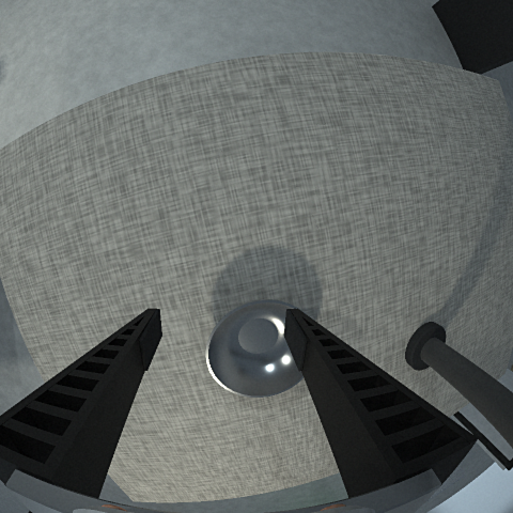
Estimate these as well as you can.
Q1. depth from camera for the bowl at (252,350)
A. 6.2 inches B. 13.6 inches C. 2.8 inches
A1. B

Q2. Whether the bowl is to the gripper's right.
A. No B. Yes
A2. B

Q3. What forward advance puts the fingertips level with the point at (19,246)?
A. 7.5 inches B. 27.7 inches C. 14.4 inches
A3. A

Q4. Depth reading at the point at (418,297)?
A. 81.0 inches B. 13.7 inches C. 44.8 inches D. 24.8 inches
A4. B

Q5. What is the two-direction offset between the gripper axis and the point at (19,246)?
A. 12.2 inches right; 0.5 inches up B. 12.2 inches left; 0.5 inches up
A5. B

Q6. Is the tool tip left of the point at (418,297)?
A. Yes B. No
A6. A

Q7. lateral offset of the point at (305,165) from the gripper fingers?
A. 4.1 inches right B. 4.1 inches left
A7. A

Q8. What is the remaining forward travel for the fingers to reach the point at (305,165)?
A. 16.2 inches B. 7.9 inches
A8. B

